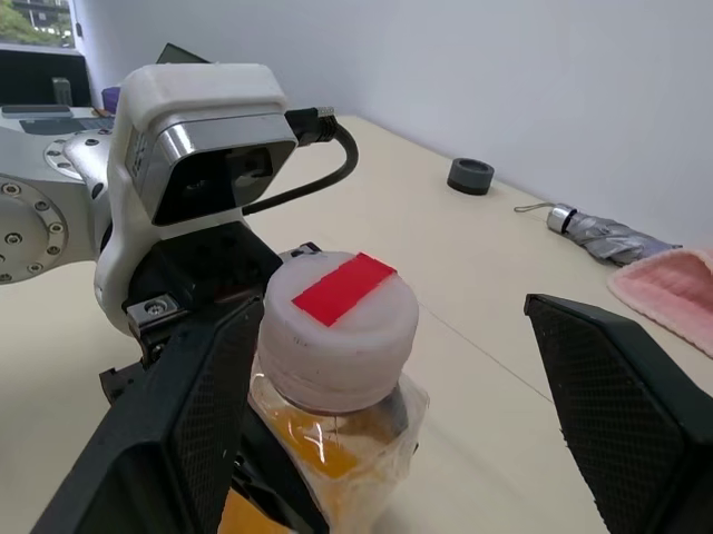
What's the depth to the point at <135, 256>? About 16 centimeters from the camera.
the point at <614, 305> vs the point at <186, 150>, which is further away The point at <614, 305> is farther.
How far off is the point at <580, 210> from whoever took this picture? Somewhere near 65 centimeters.
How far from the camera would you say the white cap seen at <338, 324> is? Estimated at 11 centimeters.
